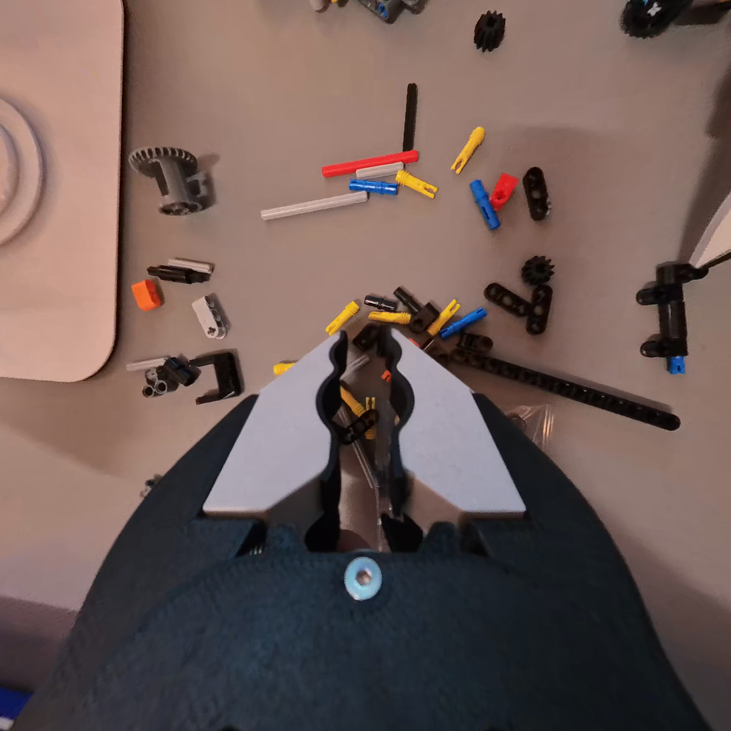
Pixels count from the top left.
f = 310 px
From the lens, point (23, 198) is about 6.6 in away.
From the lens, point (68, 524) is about 7.1 in away.
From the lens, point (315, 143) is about 6.2 in away.
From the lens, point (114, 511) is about 7.0 in away.
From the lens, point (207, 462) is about 2.9 in away.
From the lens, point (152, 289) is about 6.5 in away.
